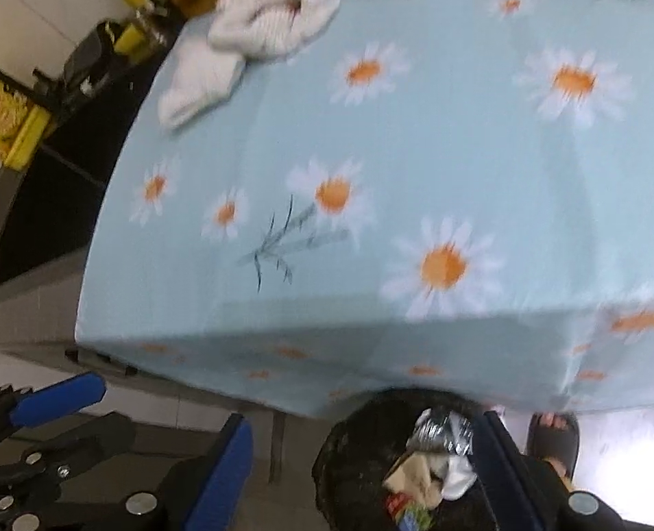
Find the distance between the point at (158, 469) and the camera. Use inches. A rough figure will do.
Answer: 36 inches
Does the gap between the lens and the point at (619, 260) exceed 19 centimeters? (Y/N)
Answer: N
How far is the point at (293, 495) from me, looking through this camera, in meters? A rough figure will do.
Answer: 1.04 meters
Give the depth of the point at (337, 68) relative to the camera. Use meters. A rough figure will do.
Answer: 0.27 meters
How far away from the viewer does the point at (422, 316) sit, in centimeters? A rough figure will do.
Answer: 18 centimeters
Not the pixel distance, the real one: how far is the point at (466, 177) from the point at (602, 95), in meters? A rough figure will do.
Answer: 0.09 meters
